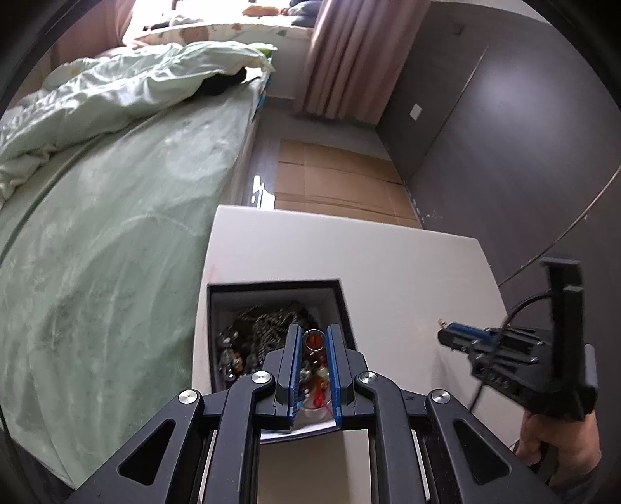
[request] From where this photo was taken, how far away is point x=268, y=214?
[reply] 0.280 metres.
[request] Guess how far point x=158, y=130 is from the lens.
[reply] 0.336 metres.
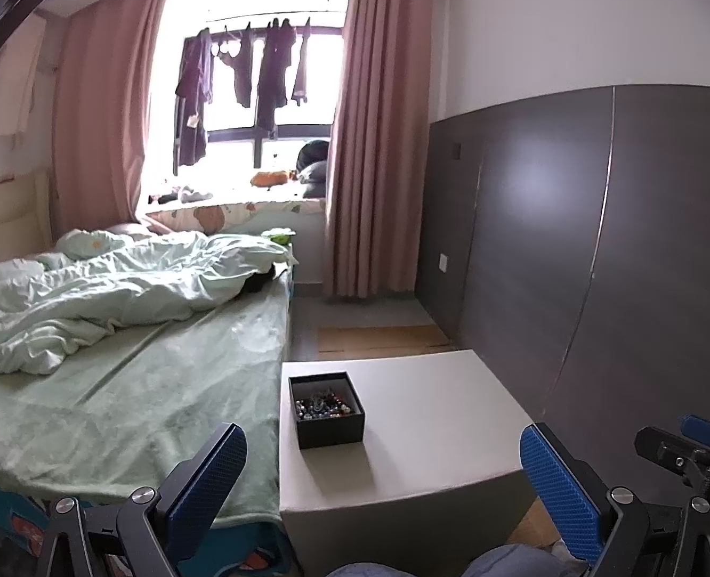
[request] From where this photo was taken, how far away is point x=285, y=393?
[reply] 0.568 metres.
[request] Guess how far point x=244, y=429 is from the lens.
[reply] 0.469 metres.
